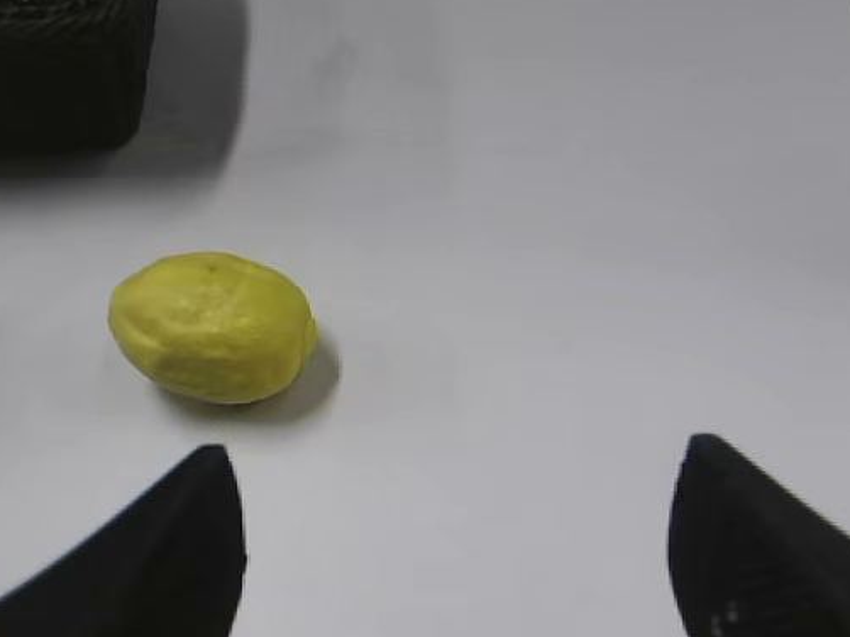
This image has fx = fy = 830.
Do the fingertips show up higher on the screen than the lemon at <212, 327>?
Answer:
no
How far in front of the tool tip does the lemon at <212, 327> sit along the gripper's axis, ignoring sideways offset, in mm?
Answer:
about 211 mm
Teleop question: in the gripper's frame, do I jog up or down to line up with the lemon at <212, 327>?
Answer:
down
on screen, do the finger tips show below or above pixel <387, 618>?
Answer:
above
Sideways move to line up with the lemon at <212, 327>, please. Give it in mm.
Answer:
left: 98 mm
